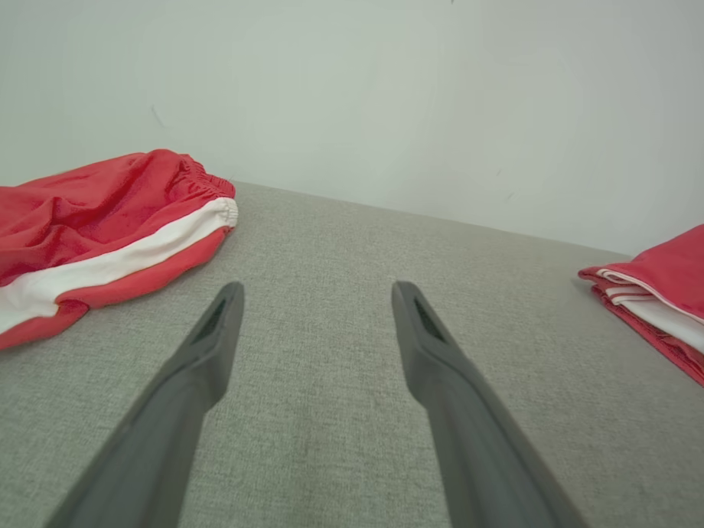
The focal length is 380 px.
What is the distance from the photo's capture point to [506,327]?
265 mm

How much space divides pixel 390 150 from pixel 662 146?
0.396 meters

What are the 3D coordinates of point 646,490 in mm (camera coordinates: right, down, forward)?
(141, 109, 189)

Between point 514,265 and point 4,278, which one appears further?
point 514,265

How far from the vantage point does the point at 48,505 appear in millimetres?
128

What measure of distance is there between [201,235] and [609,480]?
0.267 m

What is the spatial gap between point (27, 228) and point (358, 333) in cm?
20.9

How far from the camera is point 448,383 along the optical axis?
0.074 m

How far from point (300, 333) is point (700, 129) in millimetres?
678

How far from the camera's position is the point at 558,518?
53 millimetres

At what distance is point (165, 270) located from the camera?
222mm

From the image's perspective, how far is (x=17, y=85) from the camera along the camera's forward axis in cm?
48.3

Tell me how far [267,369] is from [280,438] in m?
0.037

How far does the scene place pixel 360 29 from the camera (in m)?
0.484

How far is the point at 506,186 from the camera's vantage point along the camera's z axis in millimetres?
597

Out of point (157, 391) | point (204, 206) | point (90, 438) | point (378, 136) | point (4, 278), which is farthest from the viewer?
point (378, 136)

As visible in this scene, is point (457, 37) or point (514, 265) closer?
point (514, 265)

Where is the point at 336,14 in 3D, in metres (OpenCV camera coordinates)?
(-0.020, -0.322, 0.474)

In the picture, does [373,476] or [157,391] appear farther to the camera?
[373,476]

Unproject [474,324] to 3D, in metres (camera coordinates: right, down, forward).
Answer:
(0.080, 0.040, 0.259)

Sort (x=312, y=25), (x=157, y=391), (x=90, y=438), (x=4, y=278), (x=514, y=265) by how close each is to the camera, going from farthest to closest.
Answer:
(x=312, y=25) > (x=514, y=265) > (x=4, y=278) > (x=90, y=438) > (x=157, y=391)

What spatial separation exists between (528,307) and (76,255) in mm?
313

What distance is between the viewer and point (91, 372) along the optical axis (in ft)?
0.557
